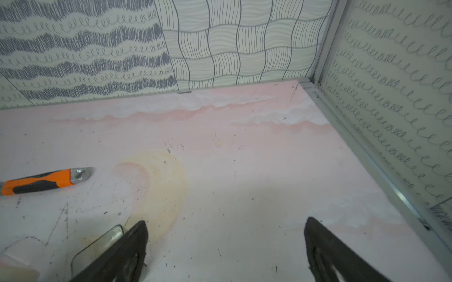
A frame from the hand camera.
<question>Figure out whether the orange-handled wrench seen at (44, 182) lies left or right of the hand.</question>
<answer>Left</answer>
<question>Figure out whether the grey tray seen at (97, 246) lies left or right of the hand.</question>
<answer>Left</answer>
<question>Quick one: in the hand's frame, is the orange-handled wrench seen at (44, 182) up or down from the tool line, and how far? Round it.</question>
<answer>Down: 8 cm</answer>
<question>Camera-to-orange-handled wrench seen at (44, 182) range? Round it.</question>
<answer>~24 cm</answer>
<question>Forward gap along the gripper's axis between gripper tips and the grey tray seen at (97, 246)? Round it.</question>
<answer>~5 cm</answer>
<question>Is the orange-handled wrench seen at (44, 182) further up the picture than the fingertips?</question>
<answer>Yes</answer>
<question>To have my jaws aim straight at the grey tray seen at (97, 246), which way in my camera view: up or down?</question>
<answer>Down</answer>
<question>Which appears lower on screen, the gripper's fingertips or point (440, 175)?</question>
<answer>The gripper's fingertips</answer>
